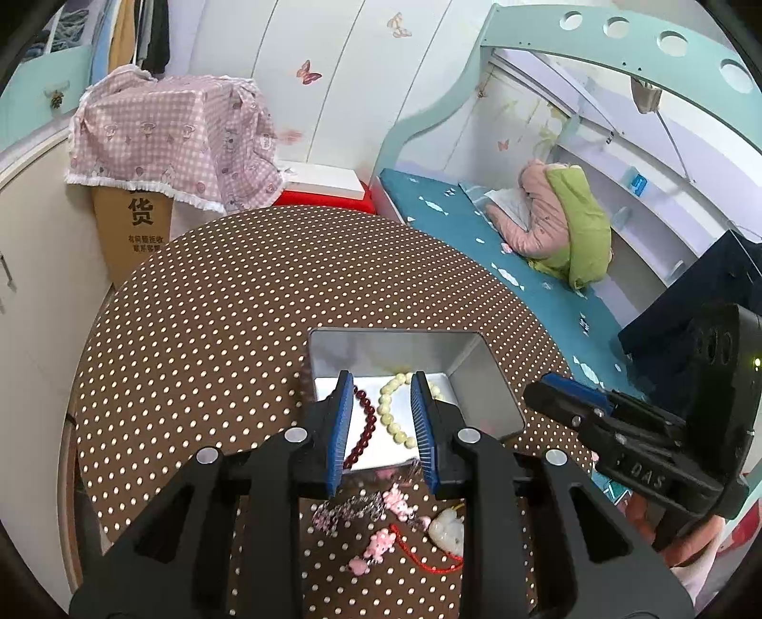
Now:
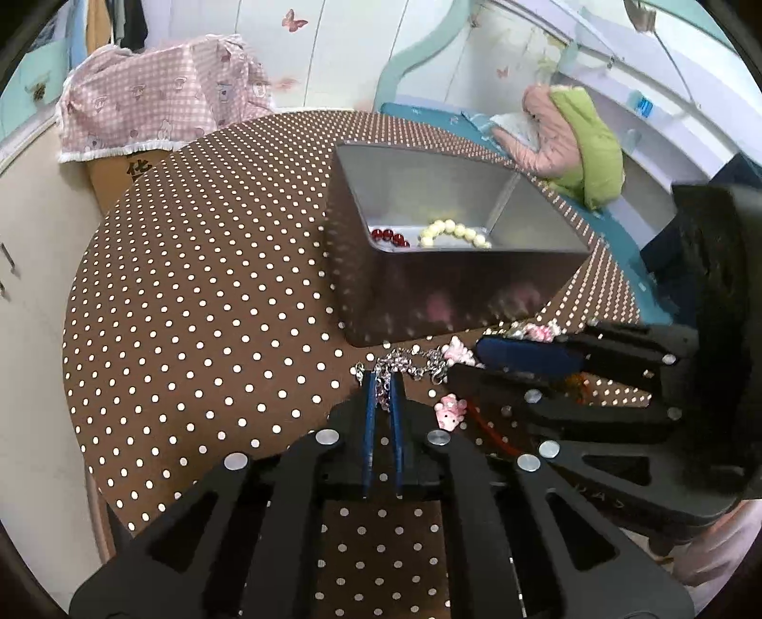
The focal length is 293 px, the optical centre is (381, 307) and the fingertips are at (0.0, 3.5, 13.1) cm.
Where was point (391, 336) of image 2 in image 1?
[343, 486]
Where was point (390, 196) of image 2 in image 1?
[355, 354]
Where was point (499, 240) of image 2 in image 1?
[457, 387]
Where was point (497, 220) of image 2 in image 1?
[457, 368]
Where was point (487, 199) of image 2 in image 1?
[448, 352]
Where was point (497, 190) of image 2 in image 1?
[457, 349]
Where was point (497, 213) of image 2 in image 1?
[457, 363]
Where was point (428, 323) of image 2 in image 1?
[374, 482]
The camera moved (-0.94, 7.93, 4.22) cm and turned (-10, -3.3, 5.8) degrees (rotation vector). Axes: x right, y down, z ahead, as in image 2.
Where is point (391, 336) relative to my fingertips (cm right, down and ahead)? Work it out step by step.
Same point in image 1: (343, 486)
Lens distortion: too large to triangulate
Depth by eye: about 15.1 cm
Right of the camera = (x - centre x) * depth / focal length = (391 - 381) * 15.1 / 293 = 0.5 cm
Down from the camera = (y - centre y) * depth / focal length = (336 - 307) * 15.1 / 293 = 1.5 cm
Offset = (right, down, depth) - fingertips = (0.5, 1.5, 15.1) - (0.0, 3.5, 13.1) = (0.5, -2.0, 2.0) cm
If I closed now, would that point be between the fingertips? no
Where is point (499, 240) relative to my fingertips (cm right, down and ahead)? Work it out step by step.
Same point in image 1: (457, 387)
Lens distortion: too large to triangulate
Depth by eye: about 23.1 cm
Right of the camera: about 10.1 cm
Down from the camera: about -5.7 cm
Offset = (right, down, depth) - fingertips = (10.1, -5.7, 23.1) - (0.0, 3.5, 13.1) = (10.1, -9.2, 10.0) cm
If I closed now, would that point be between the fingertips? no
